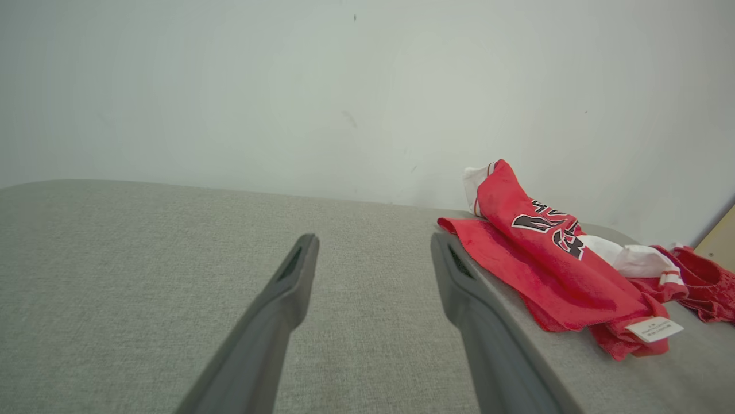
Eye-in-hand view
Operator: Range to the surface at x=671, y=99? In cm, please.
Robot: 67.6cm
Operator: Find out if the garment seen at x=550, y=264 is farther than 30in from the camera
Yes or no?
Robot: No
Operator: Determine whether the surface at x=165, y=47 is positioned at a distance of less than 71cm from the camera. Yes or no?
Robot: Yes
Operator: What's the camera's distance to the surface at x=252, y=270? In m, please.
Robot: 0.238m
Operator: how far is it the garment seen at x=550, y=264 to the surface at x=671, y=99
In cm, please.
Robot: 78.6cm
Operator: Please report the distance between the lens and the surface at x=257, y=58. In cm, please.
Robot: 46.3cm
